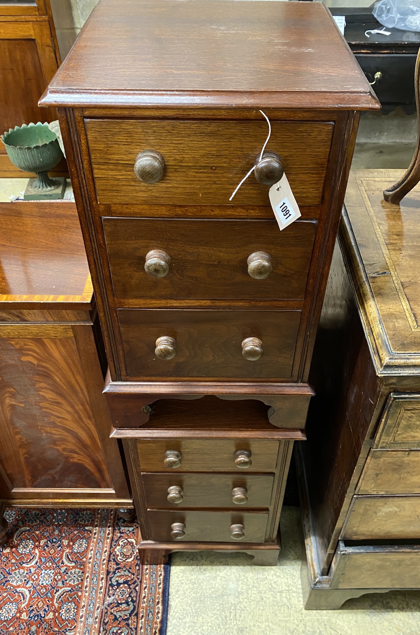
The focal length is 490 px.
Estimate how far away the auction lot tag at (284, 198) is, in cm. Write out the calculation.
Opposite edges: (284, 172), (280, 230)
Physical size ≈ 7.5 cm
Size in pixels = √((284 - 280)² + (230 - 172)²) = 58 px
Depth = focal length · physical size / size in pixels = 490 · 7.5 / 58 = 63.4 cm
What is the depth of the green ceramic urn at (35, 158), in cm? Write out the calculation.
Opposite edges: (33, 123), (33, 200)
Physical size ≈ 30.7 cm
Size in pixels = 200 - 123 = 77 px
Depth = focal length · physical size / size in pixels = 490 · 30.7 / 77 = 195.4 cm
